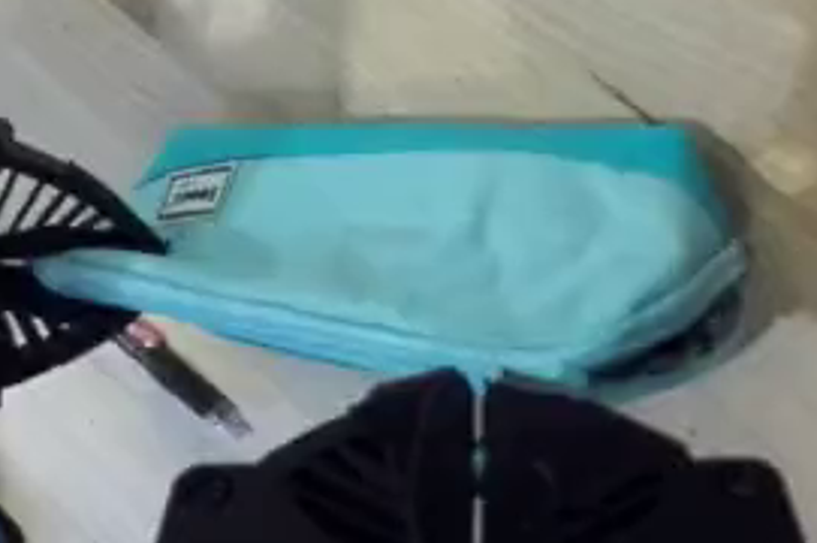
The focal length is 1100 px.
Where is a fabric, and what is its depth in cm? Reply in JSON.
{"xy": [492, 248], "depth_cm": 29.3}
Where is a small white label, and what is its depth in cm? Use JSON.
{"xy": [197, 185], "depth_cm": 36.5}
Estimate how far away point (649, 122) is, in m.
0.324
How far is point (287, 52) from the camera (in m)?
0.385
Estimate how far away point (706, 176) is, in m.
0.296
